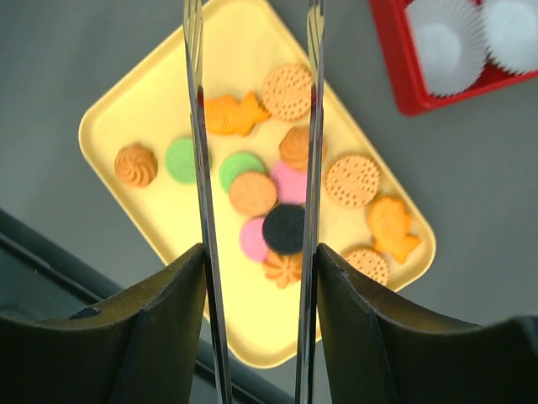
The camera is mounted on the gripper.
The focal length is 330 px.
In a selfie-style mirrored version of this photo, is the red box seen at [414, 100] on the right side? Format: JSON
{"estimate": "no"}
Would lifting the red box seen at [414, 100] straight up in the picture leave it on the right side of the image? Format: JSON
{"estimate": "yes"}
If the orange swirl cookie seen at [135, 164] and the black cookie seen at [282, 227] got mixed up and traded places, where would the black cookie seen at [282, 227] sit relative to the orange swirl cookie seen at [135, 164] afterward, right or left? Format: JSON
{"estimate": "left"}
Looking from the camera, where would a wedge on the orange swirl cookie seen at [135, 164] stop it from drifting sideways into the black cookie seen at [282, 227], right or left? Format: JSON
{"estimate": "right"}
